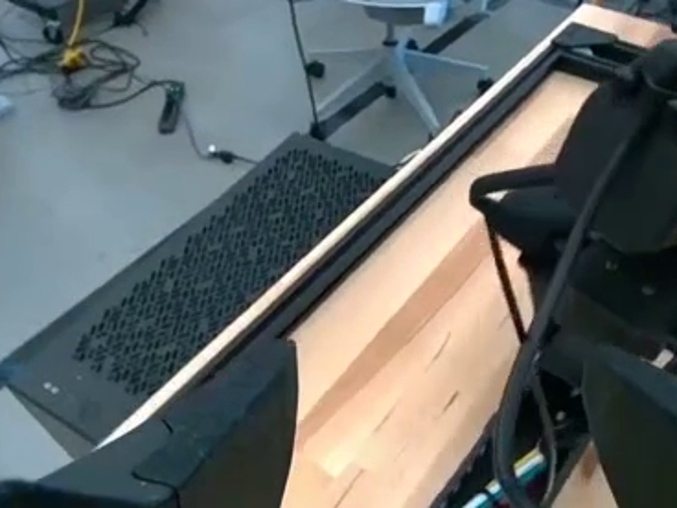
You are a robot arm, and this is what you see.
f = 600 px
more remote of pixel 598,118 and pixel 265,496 ... Pixel 598,118.
farther-by pixel 532,4 vs pixel 269,468 ... 2.480m.
3D distance between pixel 269,468 and pixel 195,249 ... 0.821m.
nearer item, pixel 197,30 vs pixel 195,249 ... Pixel 195,249.
